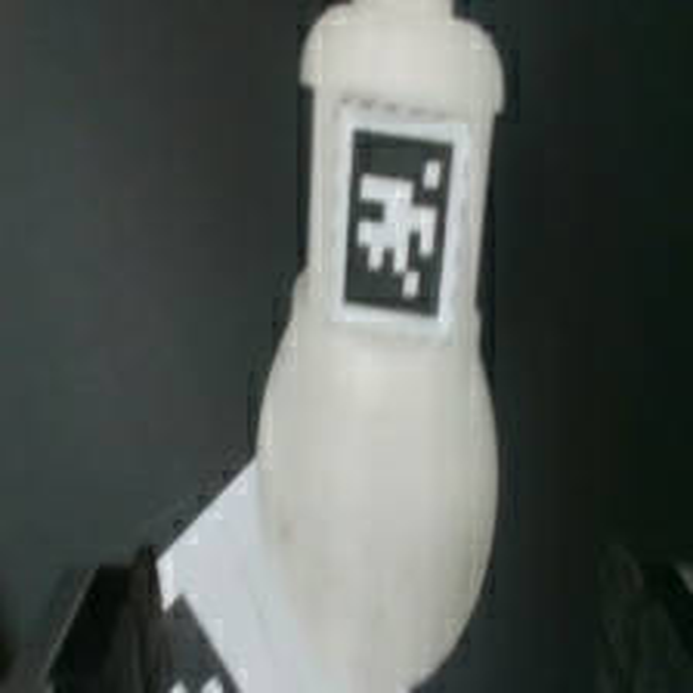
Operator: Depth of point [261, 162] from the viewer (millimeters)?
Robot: 139 millimeters
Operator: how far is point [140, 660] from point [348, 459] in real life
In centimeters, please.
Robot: 4.3 centimeters
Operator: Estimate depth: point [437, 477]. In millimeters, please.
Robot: 102 millimeters
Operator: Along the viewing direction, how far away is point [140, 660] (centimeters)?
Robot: 7.7 centimeters
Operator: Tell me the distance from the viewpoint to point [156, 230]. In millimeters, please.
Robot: 144 millimeters
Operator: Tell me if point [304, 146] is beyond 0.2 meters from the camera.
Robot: no
